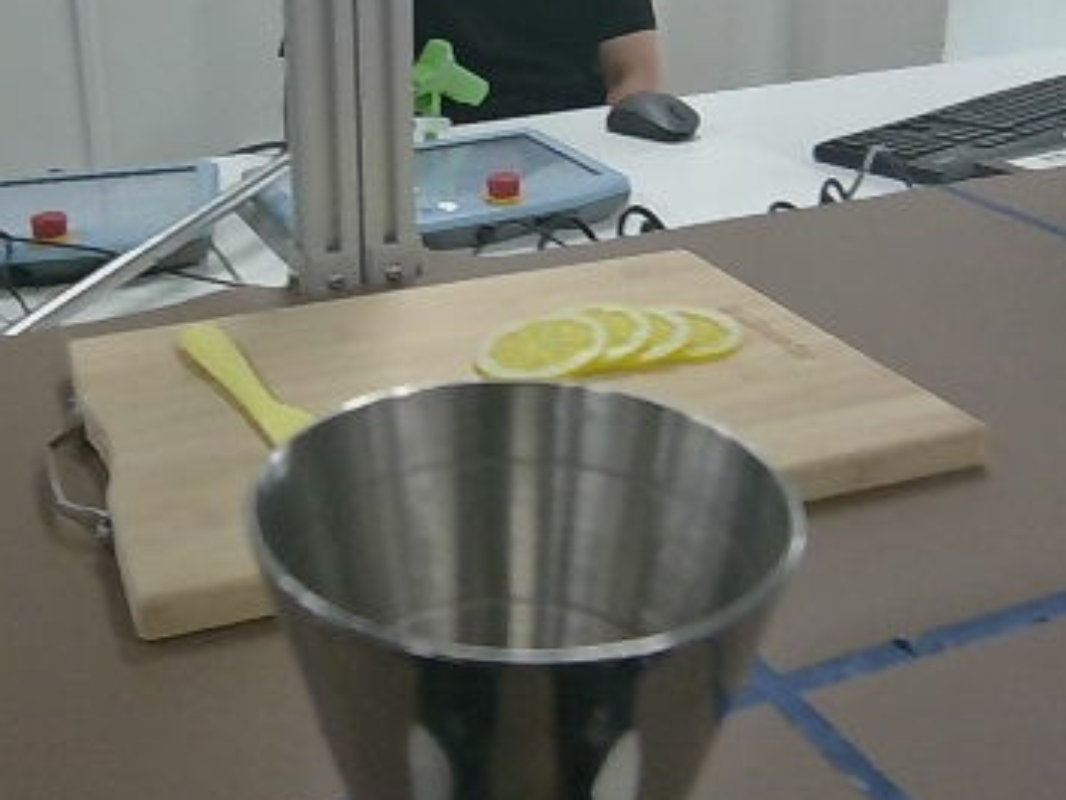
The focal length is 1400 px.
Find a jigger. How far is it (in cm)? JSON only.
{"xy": [529, 575], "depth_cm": 16.2}
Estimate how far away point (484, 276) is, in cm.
74.8
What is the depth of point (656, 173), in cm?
132.5
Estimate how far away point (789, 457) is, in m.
0.527
